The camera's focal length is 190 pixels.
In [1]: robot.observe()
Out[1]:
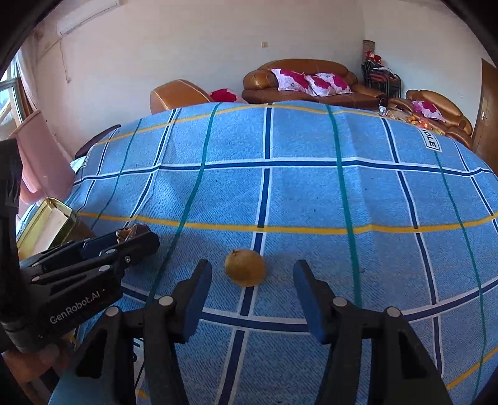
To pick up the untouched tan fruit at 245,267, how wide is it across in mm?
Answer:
Around 29 millimeters, I'd say.
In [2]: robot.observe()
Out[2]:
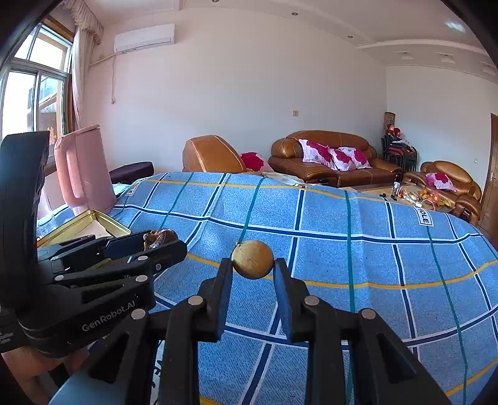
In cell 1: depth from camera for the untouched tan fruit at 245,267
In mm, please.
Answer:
I'd say 120 millimeters.
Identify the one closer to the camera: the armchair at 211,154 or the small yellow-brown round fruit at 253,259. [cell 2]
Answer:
Should be the small yellow-brown round fruit.
